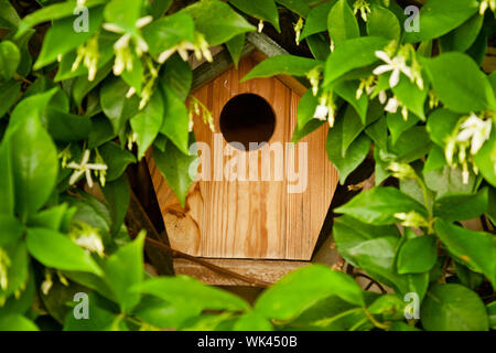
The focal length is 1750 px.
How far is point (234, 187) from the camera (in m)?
1.166
